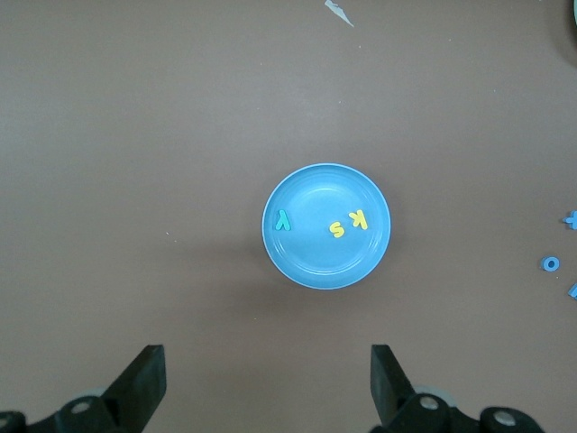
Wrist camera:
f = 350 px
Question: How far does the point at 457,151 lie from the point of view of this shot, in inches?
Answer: 21.3

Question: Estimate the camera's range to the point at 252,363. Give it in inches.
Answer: 23.6

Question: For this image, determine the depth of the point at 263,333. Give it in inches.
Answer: 23.2

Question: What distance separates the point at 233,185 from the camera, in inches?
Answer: 21.8

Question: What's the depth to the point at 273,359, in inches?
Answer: 23.5

